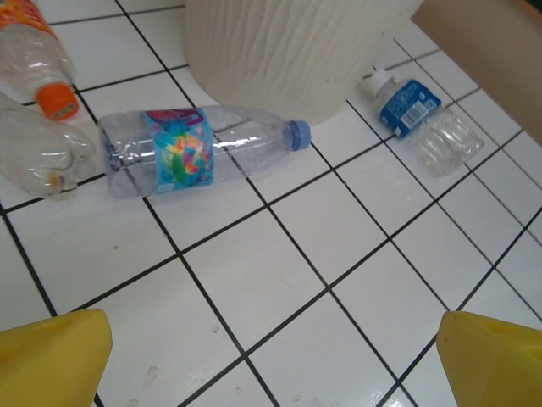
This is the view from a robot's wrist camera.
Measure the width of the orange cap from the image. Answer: Something like 30 millimeters.
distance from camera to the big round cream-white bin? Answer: It's 291 millimeters away.
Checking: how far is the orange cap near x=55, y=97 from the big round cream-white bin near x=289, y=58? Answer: approx 208 millimeters
